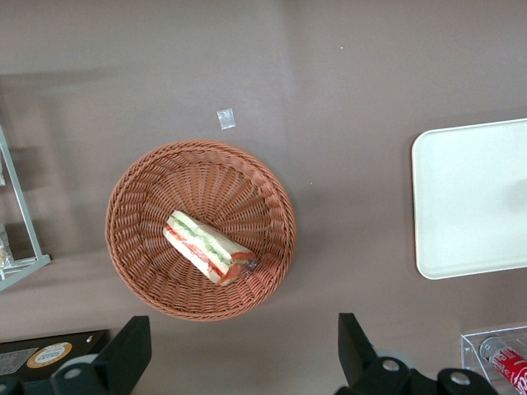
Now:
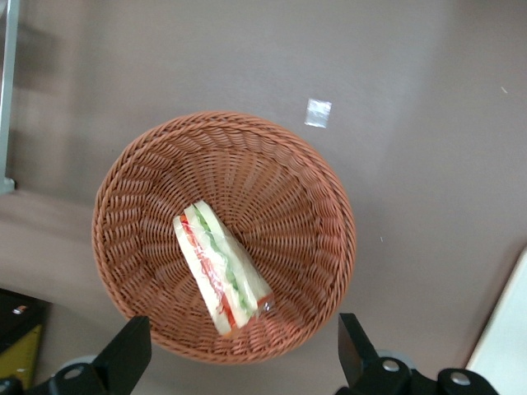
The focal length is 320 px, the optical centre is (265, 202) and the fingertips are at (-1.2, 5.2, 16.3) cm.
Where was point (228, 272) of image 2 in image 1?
[206, 245]
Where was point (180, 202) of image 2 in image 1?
[162, 218]
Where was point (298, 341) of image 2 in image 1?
[280, 275]
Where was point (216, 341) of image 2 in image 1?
[229, 302]
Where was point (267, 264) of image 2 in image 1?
[239, 235]
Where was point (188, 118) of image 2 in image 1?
[140, 161]
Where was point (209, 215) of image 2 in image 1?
[183, 217]
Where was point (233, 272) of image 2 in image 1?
[209, 244]
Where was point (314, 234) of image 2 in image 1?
[262, 200]
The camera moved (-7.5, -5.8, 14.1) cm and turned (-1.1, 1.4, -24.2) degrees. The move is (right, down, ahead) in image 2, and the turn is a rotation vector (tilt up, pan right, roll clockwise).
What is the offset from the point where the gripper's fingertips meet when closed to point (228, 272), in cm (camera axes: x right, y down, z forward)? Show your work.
In image 1: (206, 245)
Lens distortion: small
With the camera's turn undone = (206, 245) rotated by (1.1, -1.4, 24.2) degrees = (187, 209)
Parallax in y = 209 - 272 = -63 px
Pixels from centre = 209 - 202 = 7 px
Depth = (focal length * move down - pixels from centre * move ahead) / parallax = (320 * (-5.8) - 7 * 14.1) / (-63) = (-1856 - 98.7) / (-63) = -1954.7 / (-63) = 31.0 cm
Right of the camera = (x - centre x) * depth / focal length = (228 - 265) * 31.0 / 320 = -3.6 cm
Down from the camera = (y - centre y) * depth / focal length = (272 - 202) * 31.0 / 320 = 6.8 cm
From the fingertips = (right, down, depth) - fingertips = (-3.6, 6.8, 31.0) - (-1.2, 5.2, 16.3) = (-2.4, 1.6, 14.7) cm
Between the fingers? no
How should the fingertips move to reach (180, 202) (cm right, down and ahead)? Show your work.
In image 1: (162, 218)
Lens distortion: small
With the camera's turn undone = (162, 218) rotated by (1.1, -1.4, 24.2) degrees = (157, 167)
Parallax in y = 167 - 202 = -35 px
Pixels from centre = 167 - 202 = -35 px
Depth = (focal length * move down - pixels from centre * move ahead) / parallax = (320 * (-5.8) - (-35) * 14.1) / (-35) = (-1856 - (-493.5)) / (-35) = -1362.5 / (-35) = 38.9 cm
Right of the camera = (x - centre x) * depth / focal length = (180 - 265) * 38.9 / 320 = -10.3 cm
Down from the camera = (y - centre y) * depth / focal length = (202 - 202) * 38.9 / 320 = 0.0 cm
From the fingertips = (right, down, depth) - fingertips = (-10.3, 0.0, 38.9) - (-1.2, 5.2, 16.3) = (-9.1, -5.2, 22.6) cm
Between the fingers? no
